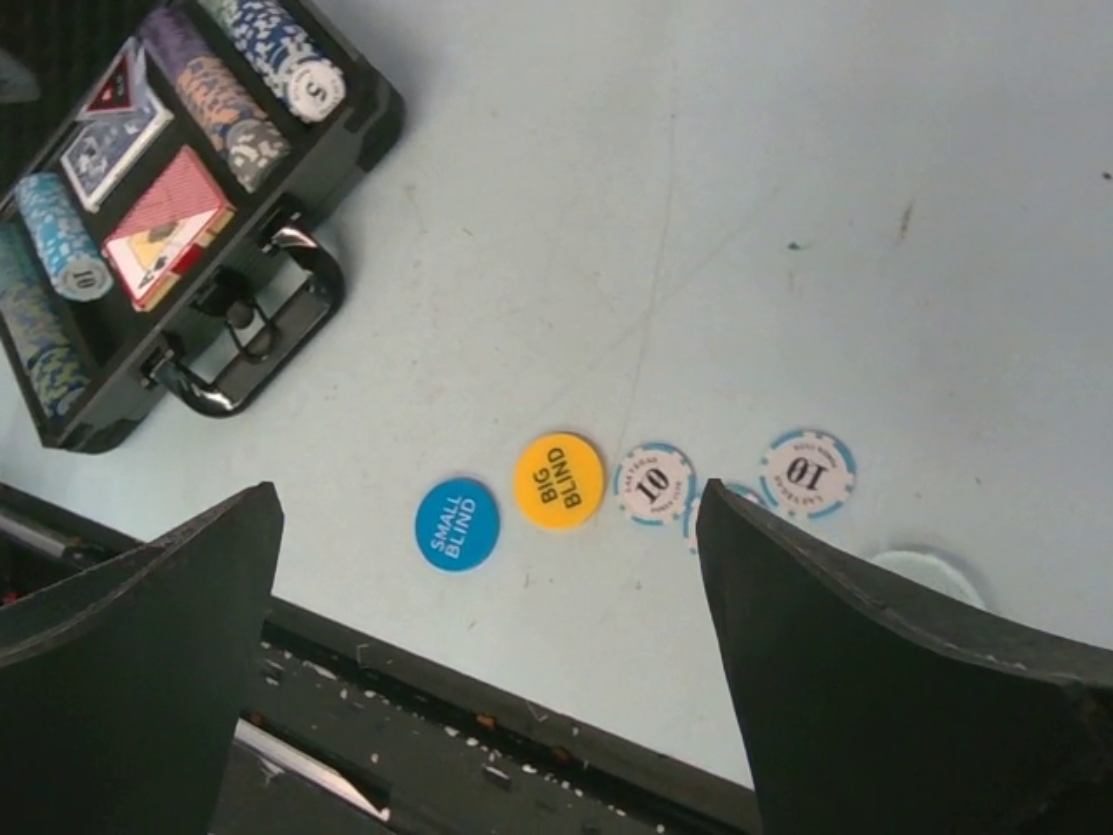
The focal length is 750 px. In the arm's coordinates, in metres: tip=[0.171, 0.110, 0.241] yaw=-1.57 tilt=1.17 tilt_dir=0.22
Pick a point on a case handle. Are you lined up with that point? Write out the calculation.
Case handle: pixel (218, 399)
Where the gripper would land if lowered straight down: (709, 552)
Offset right in the image ≈ -0.301 m
Offset up in the image ≈ 0.103 m
Image right, in the arm's axes = (cos(yaw), sin(yaw)) = (cos(-1.57), sin(-1.57)) = (0.001, -1.000)
Image up, in the arm's axes = (-sin(yaw), cos(yaw)) = (1.000, 0.001)
Move = offset right × image right + offset up × image up = -0.301 × (0.001, -1.000) + 0.103 × (1.000, 0.001) = (0.103, 0.301) m
Goal = tip + move = (0.171, 0.110) + (0.103, 0.301) = (0.274, 0.411) m
Distance to move = √(0.103² + 0.301²) = 0.318 m
Lined up (within 0.02 m)? 0.318 ≥ 0.02, so no
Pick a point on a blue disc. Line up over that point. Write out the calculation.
Blue disc: pixel (458, 522)
Where the gripper would land if lowered straight down: (709, 552)
Offset right in the image ≈ -0.133 m
Offset up in the image ≈ 0.019 m
Image right, in the arm's axes = (cos(yaw), sin(yaw)) = (cos(-1.57), sin(-1.57)) = (0.001, -1.000)
Image up, in the arm's axes = (-sin(yaw), cos(yaw)) = (1.000, 0.001)
Move = offset right × image right + offset up × image up = -0.133 × (0.001, -1.000) + 0.019 × (1.000, 0.001) = (0.019, 0.133) m
Goal = tip + move = (0.171, 0.110) + (0.019, 0.133) = (0.190, 0.243) m
Distance to move = √(0.019² + 0.133²) = 0.134 m
Already lined up (within 0.02 m)? 0.134 ≥ 0.02, so no
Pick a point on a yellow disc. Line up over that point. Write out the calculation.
Yellow disc: pixel (560, 468)
Where the gripper would land if lowered straight down: (709, 552)
Offset right in the image ≈ -0.073 m
Offset up in the image ≈ 0.045 m
Image right, in the arm's axes = (cos(yaw), sin(yaw)) = (cos(-1.57), sin(-1.57)) = (0.001, -1.000)
Image up, in the arm's axes = (-sin(yaw), cos(yaw)) = (1.000, 0.001)
Move = offset right × image right + offset up × image up = -0.073 × (0.001, -1.000) + 0.045 × (1.000, 0.001) = (0.045, 0.073) m
Goal = tip + move = (0.171, 0.110) + (0.045, 0.073) = (0.216, 0.183) m
Distance to move = √(0.045² + 0.073²) = 0.086 m
Already lined up (within 0.02 m)? 0.086 ≥ 0.02, so no
